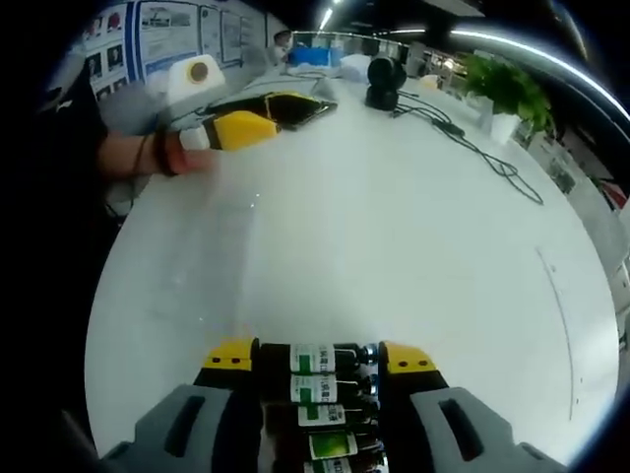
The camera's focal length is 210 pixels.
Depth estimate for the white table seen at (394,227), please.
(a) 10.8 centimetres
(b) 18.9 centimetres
b
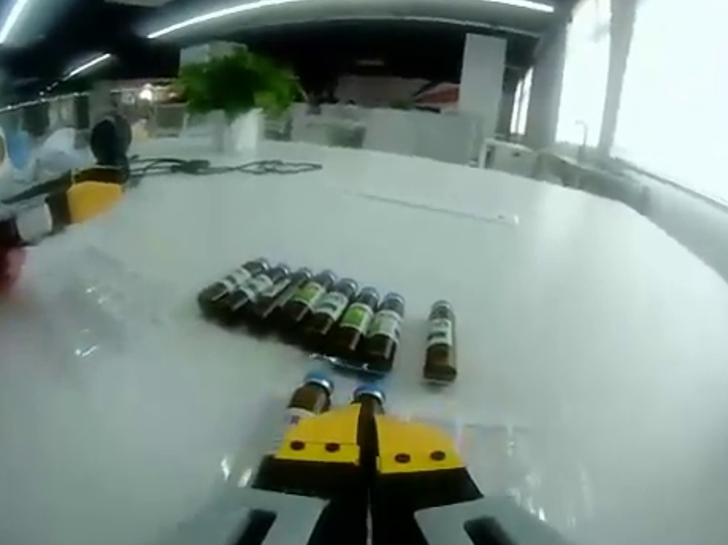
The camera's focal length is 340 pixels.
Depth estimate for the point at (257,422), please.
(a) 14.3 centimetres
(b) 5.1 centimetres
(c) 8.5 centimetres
a
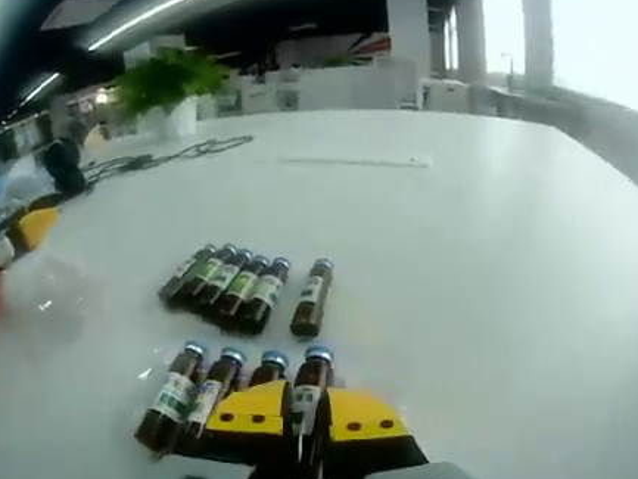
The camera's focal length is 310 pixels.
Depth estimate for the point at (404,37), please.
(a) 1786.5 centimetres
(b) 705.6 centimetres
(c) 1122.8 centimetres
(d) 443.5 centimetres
d
